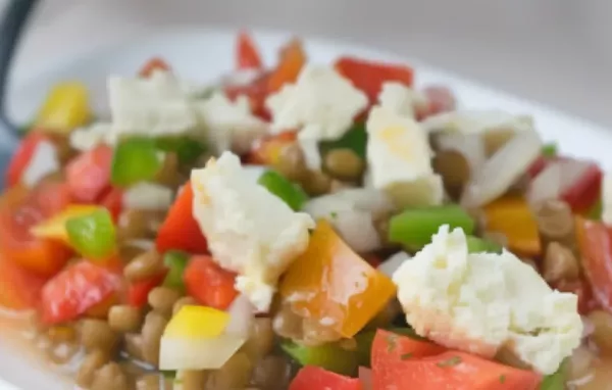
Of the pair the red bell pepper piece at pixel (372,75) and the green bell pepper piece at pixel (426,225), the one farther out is the red bell pepper piece.
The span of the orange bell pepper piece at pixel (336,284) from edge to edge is 0.015 m.
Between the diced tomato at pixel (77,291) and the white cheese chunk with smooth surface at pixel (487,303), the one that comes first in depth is the white cheese chunk with smooth surface.
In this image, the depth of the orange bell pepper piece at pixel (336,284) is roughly 0.193 m.
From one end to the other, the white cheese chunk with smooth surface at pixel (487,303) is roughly 0.028 m.
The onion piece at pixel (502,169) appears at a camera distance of 0.221 m.
